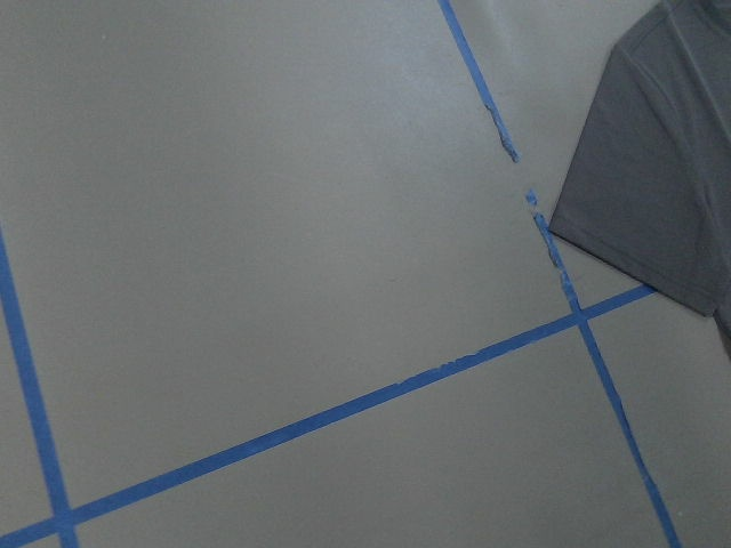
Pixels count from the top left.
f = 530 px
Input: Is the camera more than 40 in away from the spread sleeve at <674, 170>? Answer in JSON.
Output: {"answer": false}
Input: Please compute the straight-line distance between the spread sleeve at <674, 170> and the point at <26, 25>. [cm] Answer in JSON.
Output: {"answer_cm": 57.0}
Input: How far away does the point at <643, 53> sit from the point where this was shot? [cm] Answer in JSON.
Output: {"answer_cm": 53.3}
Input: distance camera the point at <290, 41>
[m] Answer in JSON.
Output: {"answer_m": 0.449}
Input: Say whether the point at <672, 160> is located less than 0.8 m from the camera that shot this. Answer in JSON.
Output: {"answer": true}
